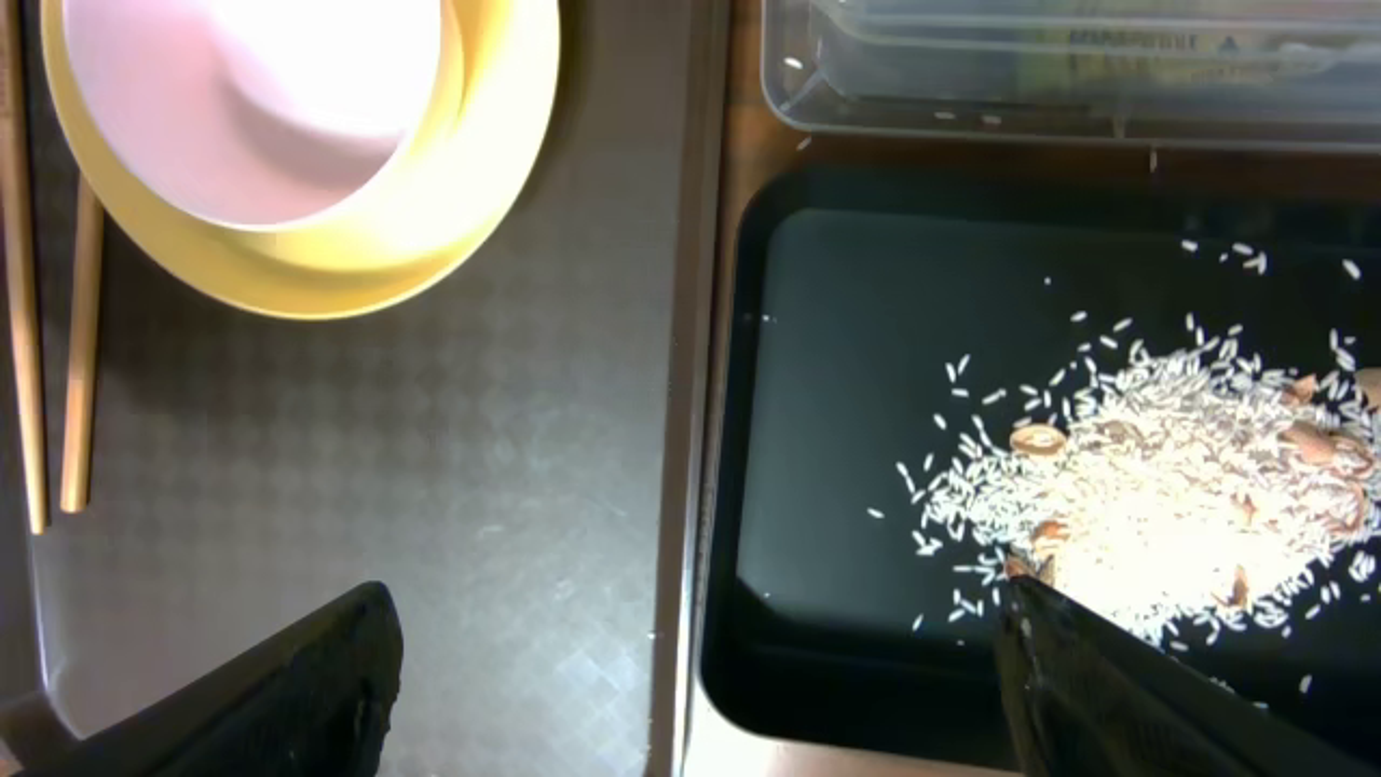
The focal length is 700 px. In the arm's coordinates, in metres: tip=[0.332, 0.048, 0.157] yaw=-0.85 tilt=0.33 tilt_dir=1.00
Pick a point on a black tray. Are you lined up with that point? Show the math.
Black tray: at (898, 262)
Where the gripper would land: (728, 433)
Error right in the image ≈ 0.058 m
Error up in the image ≈ 0.062 m
Image right, in the arm's axes = (cos(yaw), sin(yaw)) = (cos(-0.85), sin(-0.85)) = (0.660, -0.751)
Image up, in the arm's axes = (-sin(yaw), cos(yaw)) = (0.751, 0.660)
Move = error right · image right + error up · image up = 0.058 · (0.660, -0.751) + 0.062 · (0.751, 0.660) = (0.085, -0.003) m
Goal = tip + move = (0.332, 0.048) + (0.085, -0.003) = (0.417, 0.045) m
Length of the move = √(0.085² + (-0.003)²) = 0.085 m
Lined up (within 0.02 m)? 0.085 ≥ 0.02, so no
